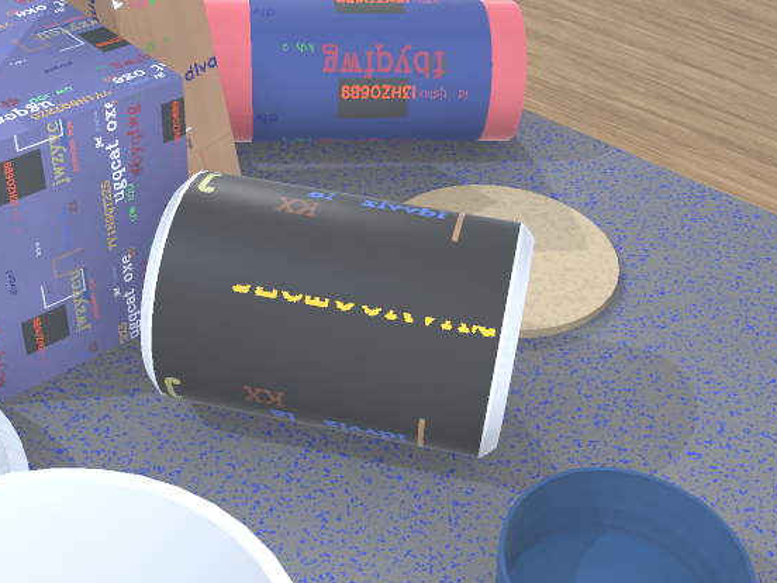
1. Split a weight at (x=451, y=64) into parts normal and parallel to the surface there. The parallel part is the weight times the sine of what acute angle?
About 57 degrees.
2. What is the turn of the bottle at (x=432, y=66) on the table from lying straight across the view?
About 7 degrees.
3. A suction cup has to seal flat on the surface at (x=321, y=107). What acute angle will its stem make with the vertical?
About 88 degrees.
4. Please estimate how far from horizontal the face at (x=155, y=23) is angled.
About 90 degrees.
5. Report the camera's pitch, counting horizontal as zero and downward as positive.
About 38 degrees.
